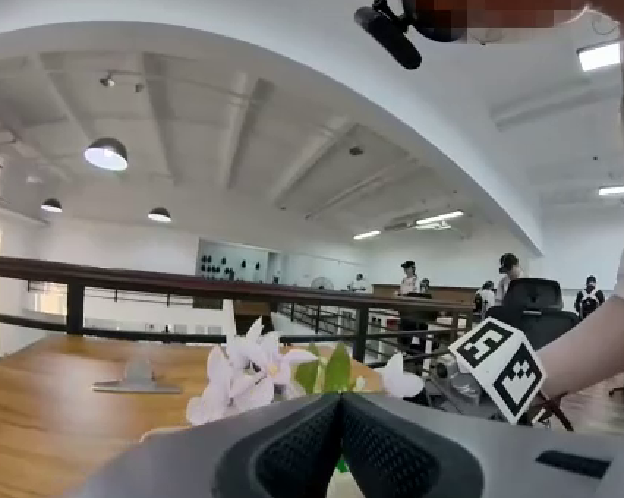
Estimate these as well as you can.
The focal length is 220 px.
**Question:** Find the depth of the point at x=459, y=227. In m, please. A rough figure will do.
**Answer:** around 4.9 metres

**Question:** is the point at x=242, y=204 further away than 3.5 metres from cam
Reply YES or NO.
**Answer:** YES

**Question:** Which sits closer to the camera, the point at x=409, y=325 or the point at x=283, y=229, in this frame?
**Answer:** the point at x=409, y=325

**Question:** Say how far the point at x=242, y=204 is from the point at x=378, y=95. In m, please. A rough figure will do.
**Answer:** around 6.0 metres

